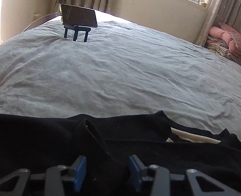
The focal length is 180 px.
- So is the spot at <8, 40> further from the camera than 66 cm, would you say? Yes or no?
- no
